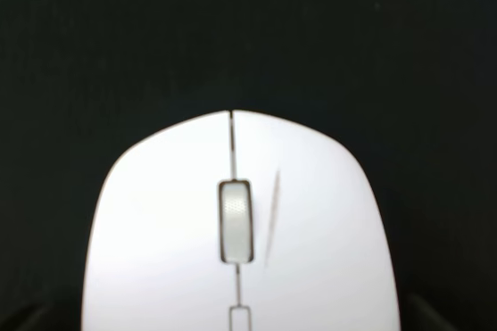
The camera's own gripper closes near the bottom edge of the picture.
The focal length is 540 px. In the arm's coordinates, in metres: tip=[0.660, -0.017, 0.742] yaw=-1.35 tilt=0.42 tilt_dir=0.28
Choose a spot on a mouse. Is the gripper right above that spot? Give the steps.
Mouse: at (239, 276)
Where the gripper would land: (224, 321)
Error right in the picture ≈ 0.002 m
Error up in the picture ≈ 0.013 m
Picture right, in the arm's axes = (cos(yaw), sin(yaw)) = (cos(-1.35), sin(-1.35)) = (0.219, -0.976)
Picture up, in the arm's axes = (-sin(yaw), cos(yaw)) = (0.976, 0.219)
Move = error right × picture right + error up × picture up = 0.002 × (0.219, -0.976) + 0.013 × (0.976, 0.219) = (0.013, 0.001) m
Target = tip + move = (0.660, -0.017) + (0.013, 0.001) = (0.673, -0.016) m
Distance to move = √(0.013² + 0.001²) = 0.013 m
Lined up (within 0.02 m)? 0.013 < 0.02, so yes
